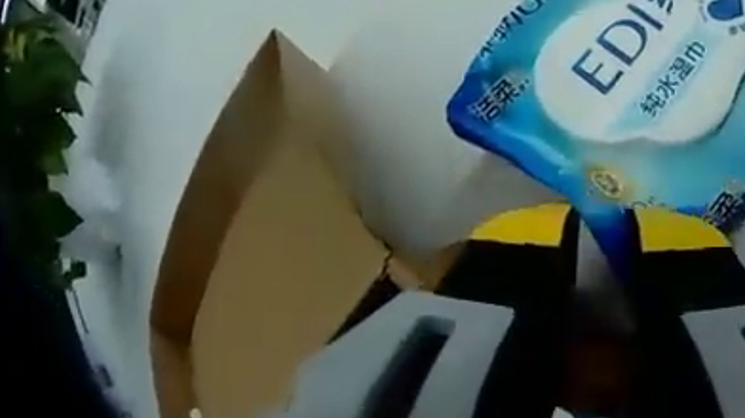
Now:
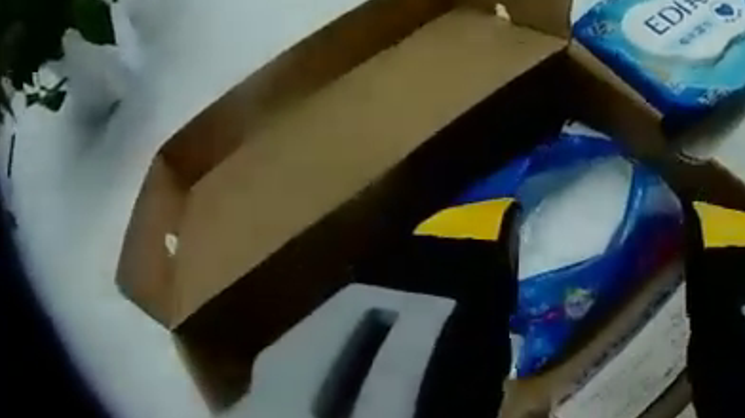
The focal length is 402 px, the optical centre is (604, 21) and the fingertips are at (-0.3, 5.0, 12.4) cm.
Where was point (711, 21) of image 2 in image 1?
[703, 40]
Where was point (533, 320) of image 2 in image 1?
out of view
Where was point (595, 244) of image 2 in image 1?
out of view
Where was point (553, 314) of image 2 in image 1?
out of view
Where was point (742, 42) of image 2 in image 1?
out of view
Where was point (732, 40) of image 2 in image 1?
out of view
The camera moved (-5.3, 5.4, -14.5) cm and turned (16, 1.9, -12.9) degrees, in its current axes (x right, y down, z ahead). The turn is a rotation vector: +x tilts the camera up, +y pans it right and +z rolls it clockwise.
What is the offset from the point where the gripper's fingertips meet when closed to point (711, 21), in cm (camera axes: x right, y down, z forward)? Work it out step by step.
Same point in image 1: (703, 40)
Lens distortion: small
With the camera's turn undone = (703, 40) rotated by (-16, -1.9, 12.9) degrees = (674, 178)
Shift in y = 178 − 21 = 157 px
Pixels from centre = 178 − 21 = 157 px
Depth = (focal length × move down − pixels from centre × move ahead) / shift = (402 × 5.4 − 157 × (-14.5)) / 157 = (2170.8 − (-2276.5)) / 157 = 4447.3 / 157 = 28.3 cm
Right of the camera ≈ 7.8 cm
Down from the camera ≈ 0.1 cm
Offset = (right, down, depth) − fingertips = (7.8, 0.1, 28.3) − (-0.3, 5.0, 12.4) = (8.1, -4.9, 15.9) cm
Between the fingers? no
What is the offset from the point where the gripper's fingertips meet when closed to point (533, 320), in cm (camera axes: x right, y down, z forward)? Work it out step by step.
Same point in image 1: out of view, so can't triangulate
Depth ≈ 14.7 cm
Right of the camera ≈ -3.3 cm
Down from the camera ≈ 13.9 cm
Offset = (right, down, depth) − fingertips = (-3.3, 13.9, 14.7) − (-0.3, 5.0, 12.4) = (-3.0, 8.9, 2.3) cm
Between the fingers? no
